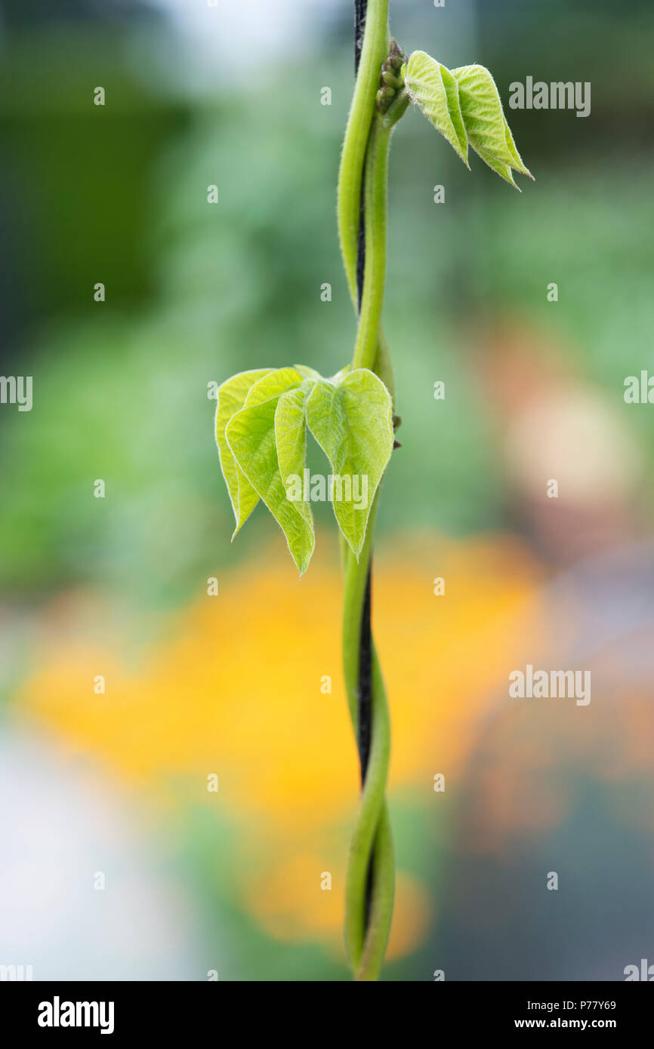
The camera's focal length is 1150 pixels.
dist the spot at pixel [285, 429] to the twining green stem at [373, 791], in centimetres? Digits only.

7.1

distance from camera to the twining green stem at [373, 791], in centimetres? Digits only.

21.0

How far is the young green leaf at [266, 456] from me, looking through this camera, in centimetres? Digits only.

18.9

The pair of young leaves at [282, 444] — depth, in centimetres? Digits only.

18.3

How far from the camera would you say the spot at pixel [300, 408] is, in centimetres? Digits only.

18.8

